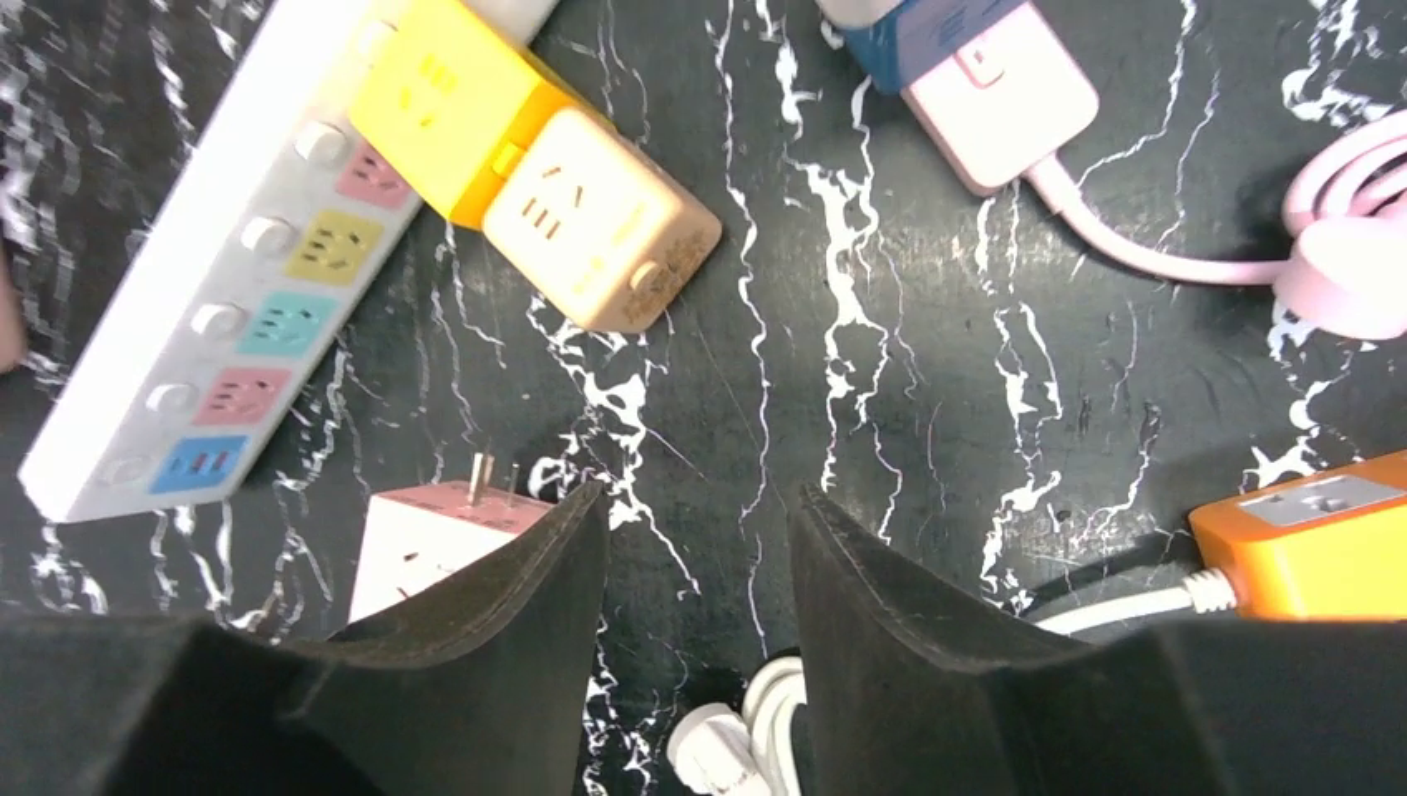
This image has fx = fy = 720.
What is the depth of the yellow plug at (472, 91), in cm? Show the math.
Physical size ≈ 6.0 cm
Endpoints: (396, 168), (516, 48)
Size in the image = sqrt((516 - 396)^2 + (168 - 48)^2) = 170 px
Depth = focal length * physical size / size in the image = 720 * 6.0 / 170 = 25.4 cm
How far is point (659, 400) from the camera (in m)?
0.30
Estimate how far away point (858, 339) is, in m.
0.28
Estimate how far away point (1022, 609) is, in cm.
27.3
